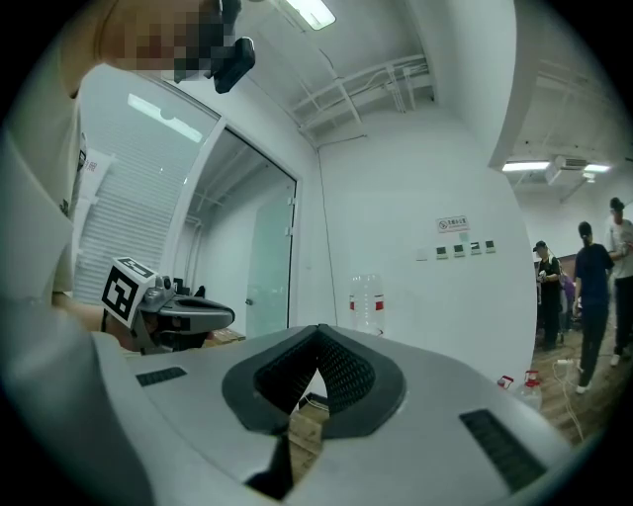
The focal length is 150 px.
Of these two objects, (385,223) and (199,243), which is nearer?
(385,223)

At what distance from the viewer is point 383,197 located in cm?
127.3

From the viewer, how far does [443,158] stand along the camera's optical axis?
3.271 ft

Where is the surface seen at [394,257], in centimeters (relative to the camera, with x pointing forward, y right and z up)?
(113.0, 61.6, -3.8)

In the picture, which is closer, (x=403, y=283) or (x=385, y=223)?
(x=403, y=283)

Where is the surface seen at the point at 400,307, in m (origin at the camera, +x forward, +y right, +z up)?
(1.028, 0.632, -0.424)

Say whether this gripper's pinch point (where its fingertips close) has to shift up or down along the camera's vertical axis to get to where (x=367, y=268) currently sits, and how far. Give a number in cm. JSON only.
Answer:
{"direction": "down", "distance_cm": 7.9}

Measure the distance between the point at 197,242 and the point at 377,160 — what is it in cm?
454.1

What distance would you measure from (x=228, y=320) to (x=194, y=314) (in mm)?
49

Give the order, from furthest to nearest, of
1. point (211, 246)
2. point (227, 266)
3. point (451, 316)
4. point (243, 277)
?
point (211, 246)
point (227, 266)
point (243, 277)
point (451, 316)

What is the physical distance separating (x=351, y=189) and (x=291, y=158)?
0.727 m

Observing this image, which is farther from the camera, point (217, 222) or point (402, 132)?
point (217, 222)

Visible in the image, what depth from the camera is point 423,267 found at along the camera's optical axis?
99.3cm

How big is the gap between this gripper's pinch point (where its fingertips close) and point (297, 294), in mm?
1244

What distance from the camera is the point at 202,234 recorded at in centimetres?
357.8

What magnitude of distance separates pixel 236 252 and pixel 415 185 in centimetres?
262.6

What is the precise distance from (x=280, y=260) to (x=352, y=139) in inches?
67.31

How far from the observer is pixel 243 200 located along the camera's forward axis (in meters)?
2.675

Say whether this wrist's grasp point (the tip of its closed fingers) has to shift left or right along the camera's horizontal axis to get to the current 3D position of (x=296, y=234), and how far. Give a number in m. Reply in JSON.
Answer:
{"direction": "left", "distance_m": 0.195}

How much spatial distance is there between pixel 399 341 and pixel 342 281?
684 mm

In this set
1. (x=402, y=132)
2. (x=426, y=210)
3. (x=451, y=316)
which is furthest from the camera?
(x=402, y=132)

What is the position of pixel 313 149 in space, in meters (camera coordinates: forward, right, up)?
(1.831, -0.065, 1.428)

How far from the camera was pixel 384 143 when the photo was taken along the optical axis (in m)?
1.355

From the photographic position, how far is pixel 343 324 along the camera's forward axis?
1.231 metres

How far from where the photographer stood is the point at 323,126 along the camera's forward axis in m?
1.865

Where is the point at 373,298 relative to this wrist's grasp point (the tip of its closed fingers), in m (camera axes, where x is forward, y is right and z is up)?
(0.838, 0.379, -0.257)

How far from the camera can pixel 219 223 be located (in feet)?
10.486
